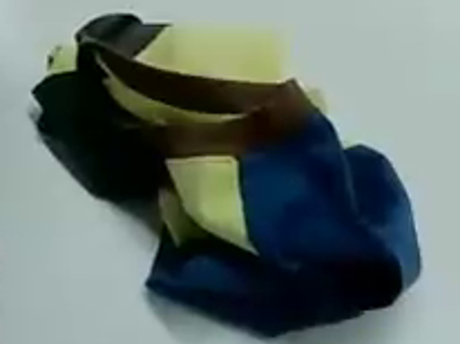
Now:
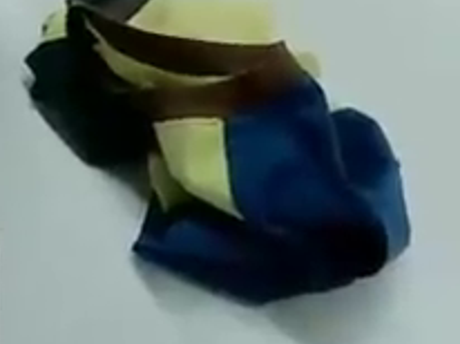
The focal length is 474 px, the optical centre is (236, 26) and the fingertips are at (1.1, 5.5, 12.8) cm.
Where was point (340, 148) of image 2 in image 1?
[352, 184]
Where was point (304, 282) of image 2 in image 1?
[315, 314]
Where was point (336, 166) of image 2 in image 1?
[348, 201]
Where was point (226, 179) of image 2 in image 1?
[241, 217]
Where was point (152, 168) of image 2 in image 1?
[164, 203]
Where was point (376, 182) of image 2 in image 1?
[388, 217]
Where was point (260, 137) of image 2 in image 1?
[273, 175]
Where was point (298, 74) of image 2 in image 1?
[309, 111]
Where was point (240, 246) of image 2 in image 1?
[253, 281]
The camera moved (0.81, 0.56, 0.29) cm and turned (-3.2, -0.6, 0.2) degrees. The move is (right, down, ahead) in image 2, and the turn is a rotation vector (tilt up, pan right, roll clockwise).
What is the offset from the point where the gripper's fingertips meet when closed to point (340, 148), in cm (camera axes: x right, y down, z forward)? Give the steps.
Same point in image 1: (352, 184)
Lens distortion: too large to triangulate
Depth by eye ≈ 18.9 cm
Right of the camera ≈ 4.3 cm
Down from the camera ≈ 5.1 cm
From the fingertips = (right, down, depth) − fingertips = (4.3, 5.1, 18.9) − (1.1, 5.5, 12.8) = (3.2, -0.4, 6.1) cm
Between the fingers? no
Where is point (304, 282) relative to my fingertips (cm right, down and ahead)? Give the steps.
Same point in image 1: (315, 314)
Lens distortion: too large to triangulate
Depth by eye ≈ 18.3 cm
Right of the camera ≈ 3.0 cm
Down from the camera ≈ 11.2 cm
From the fingertips = (right, down, depth) − fingertips = (3.0, 11.2, 18.3) − (1.1, 5.5, 12.8) = (1.9, 5.7, 5.5) cm
Between the fingers? no
